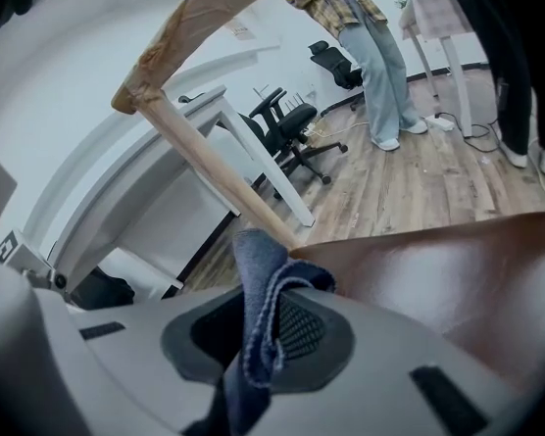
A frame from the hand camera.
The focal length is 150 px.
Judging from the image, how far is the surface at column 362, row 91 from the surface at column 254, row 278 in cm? 310 cm
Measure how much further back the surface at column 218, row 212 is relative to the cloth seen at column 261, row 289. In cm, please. 136 cm
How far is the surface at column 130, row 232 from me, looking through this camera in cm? 94 cm
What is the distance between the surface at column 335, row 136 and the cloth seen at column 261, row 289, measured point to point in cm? 173 cm
